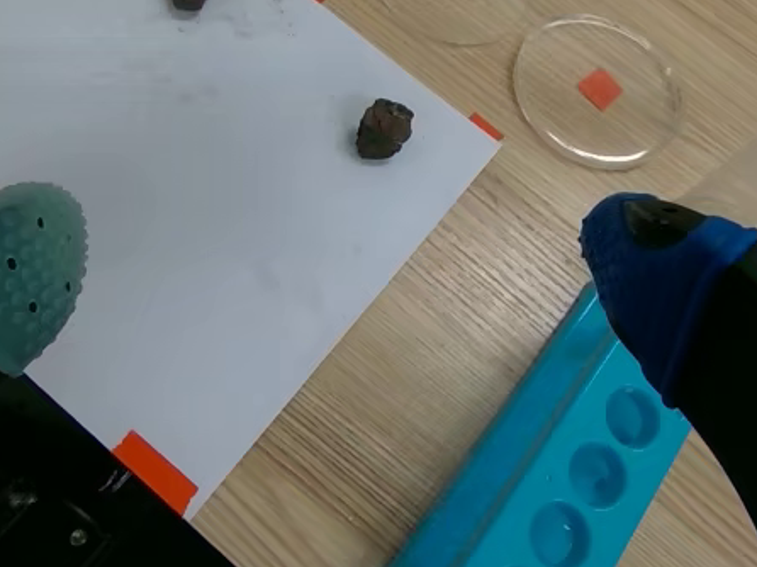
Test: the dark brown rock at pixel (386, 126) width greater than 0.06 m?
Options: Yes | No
No
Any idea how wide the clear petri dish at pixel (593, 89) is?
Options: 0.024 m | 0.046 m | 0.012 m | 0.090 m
0.090 m
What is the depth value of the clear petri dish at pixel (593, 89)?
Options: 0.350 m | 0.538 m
0.350 m
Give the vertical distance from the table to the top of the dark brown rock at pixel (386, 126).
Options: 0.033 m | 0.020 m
0.020 m
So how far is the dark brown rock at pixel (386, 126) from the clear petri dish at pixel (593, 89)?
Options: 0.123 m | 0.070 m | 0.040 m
0.123 m
